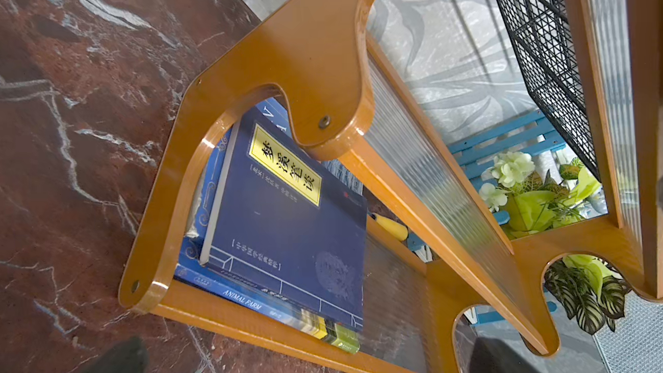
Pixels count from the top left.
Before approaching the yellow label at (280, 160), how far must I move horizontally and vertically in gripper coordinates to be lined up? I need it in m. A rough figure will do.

0.02 meters left and 0.05 meters down

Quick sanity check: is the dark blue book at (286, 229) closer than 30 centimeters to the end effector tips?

Yes

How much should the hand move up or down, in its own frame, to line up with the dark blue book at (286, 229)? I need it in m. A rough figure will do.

0.08 meters down

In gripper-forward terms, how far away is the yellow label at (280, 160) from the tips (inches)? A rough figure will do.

Around 8 inches

